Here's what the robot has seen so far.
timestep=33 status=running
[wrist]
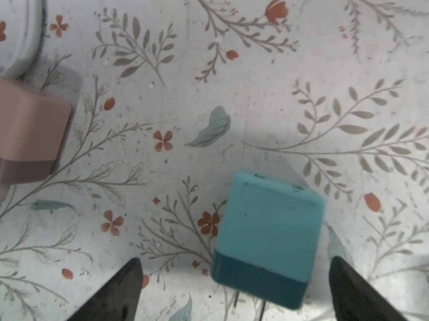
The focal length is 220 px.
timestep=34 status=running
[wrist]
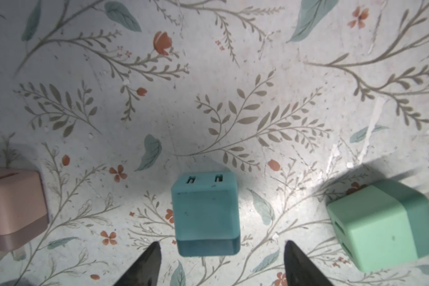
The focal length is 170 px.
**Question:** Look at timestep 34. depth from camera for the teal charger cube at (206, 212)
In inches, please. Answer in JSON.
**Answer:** {"value_in": 4.1}

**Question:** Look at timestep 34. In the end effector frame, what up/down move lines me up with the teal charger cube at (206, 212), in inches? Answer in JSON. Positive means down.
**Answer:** {"down_in": -0.5}

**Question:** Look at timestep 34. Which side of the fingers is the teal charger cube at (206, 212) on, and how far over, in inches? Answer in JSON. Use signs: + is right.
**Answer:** {"right_in": -0.3}

